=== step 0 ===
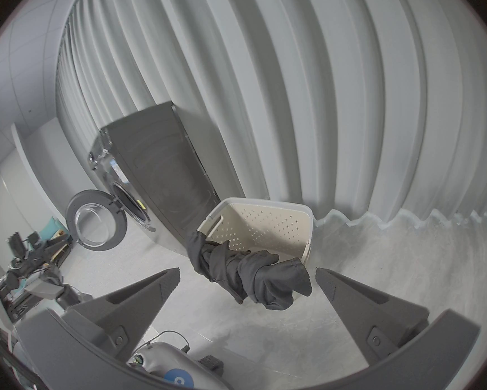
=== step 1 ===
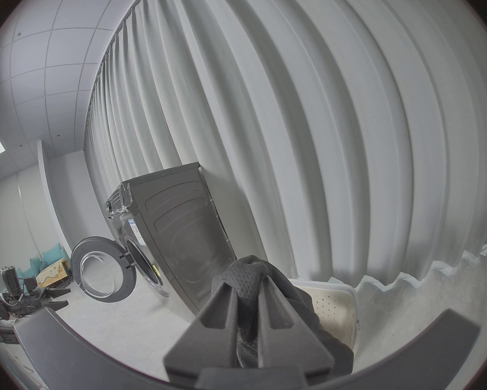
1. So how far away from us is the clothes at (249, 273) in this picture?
8.0 centimetres
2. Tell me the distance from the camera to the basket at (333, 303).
36.1 centimetres
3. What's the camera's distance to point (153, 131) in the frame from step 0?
57.1 centimetres
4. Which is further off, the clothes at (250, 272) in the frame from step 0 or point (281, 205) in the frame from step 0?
point (281, 205) in the frame from step 0
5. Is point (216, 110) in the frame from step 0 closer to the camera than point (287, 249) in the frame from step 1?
yes
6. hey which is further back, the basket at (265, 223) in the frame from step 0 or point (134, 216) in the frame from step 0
point (134, 216) in the frame from step 0
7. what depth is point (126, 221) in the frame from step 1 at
48.1 centimetres
